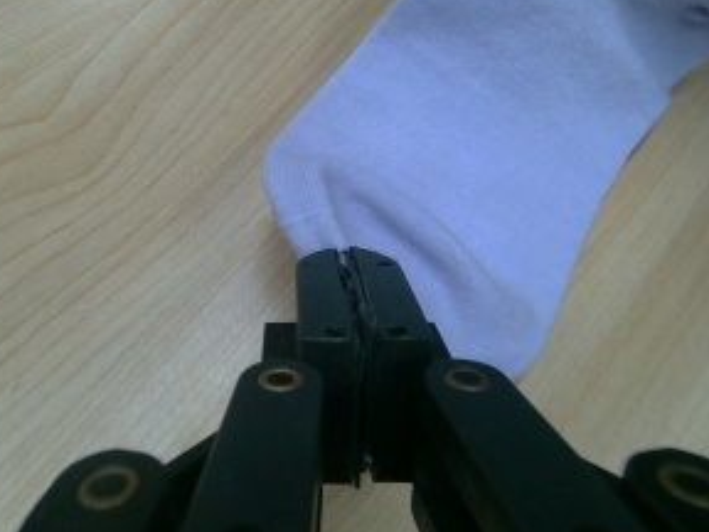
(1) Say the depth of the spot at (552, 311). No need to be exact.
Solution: I'd estimate 13 centimeters.
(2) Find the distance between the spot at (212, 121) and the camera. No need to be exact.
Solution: Depth: 16 centimeters.
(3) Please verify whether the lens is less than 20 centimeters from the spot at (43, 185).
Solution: Yes
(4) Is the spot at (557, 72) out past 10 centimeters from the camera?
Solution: Yes
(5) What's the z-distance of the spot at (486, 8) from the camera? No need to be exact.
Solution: Close to 15 centimeters.
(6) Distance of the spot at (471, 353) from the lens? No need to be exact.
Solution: That's 12 centimeters.
